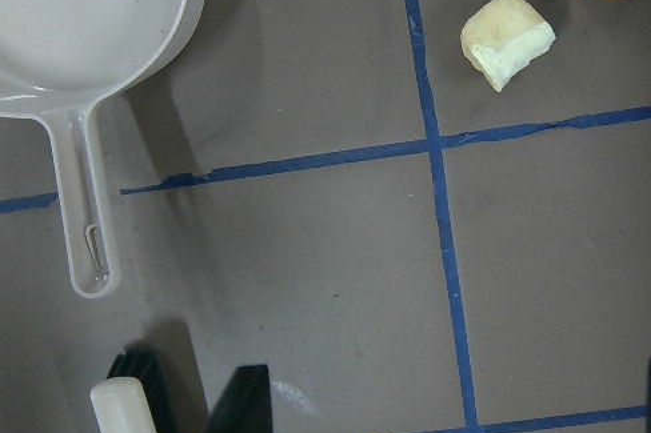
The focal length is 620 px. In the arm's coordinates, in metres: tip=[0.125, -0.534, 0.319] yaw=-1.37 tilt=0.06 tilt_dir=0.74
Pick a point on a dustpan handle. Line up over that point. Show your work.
Dustpan handle: at (78, 157)
Spot straight below the gripper: (438, 201)
Offset right in the picture ≈ -0.242 m
Offset up in the picture ≈ 0.044 m
Picture right, in the arm's axes = (cos(yaw), sin(yaw)) = (cos(-1.37), sin(-1.37)) = (0.199, -0.980)
Picture up, in the arm's axes = (-sin(yaw), cos(yaw)) = (0.980, 0.199)
Move = offset right · picture right + offset up · picture up = -0.242 · (0.199, -0.980) + 0.044 · (0.980, 0.199) = (-0.005, 0.246) m
New position = tip + move = (0.125, -0.534) + (-0.005, 0.246) = (0.120, -0.288) m
Length of the move = √((-0.005)² + 0.246²) = 0.246 m
Already lined up (within 0.02 m)? 0.246 ≥ 0.02, so no
